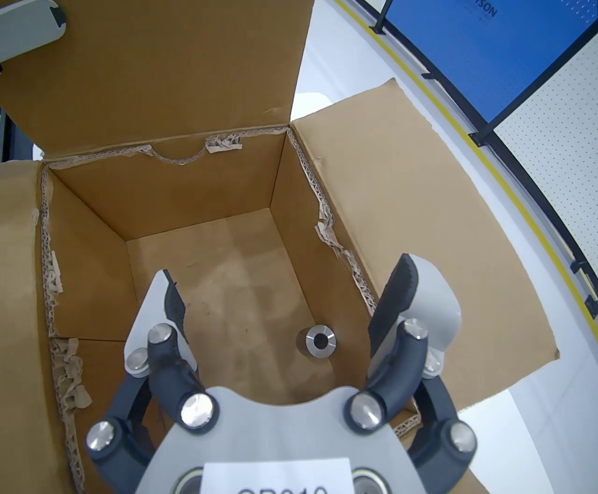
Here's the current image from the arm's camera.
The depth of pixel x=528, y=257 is 138.5cm.
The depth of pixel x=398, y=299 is 8.4cm.
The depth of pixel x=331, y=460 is 5.2cm.
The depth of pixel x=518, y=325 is 18.5cm.
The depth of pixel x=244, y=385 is 28.2cm.
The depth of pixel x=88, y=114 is 16.6cm.
